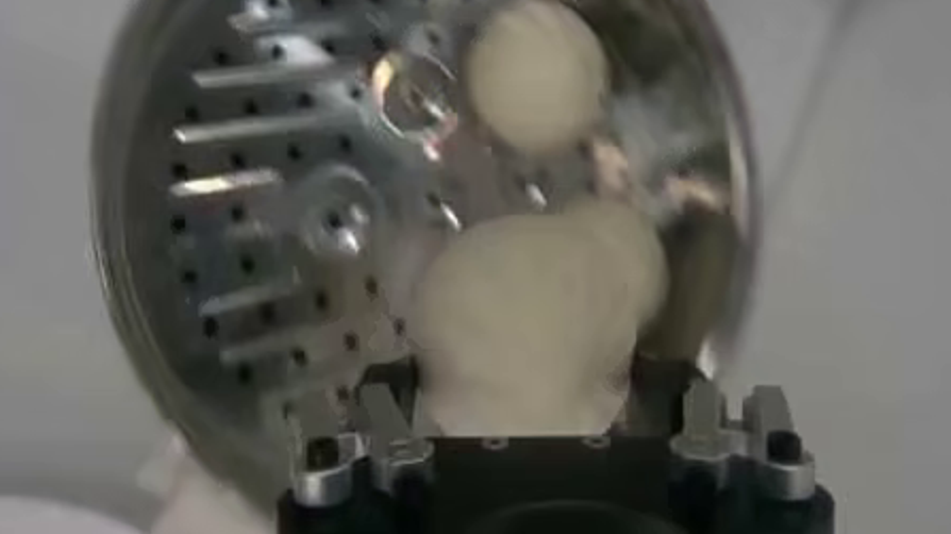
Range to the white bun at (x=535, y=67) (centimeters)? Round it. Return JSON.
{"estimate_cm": 33}
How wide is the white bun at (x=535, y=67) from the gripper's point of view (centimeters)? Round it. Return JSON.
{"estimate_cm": 8}
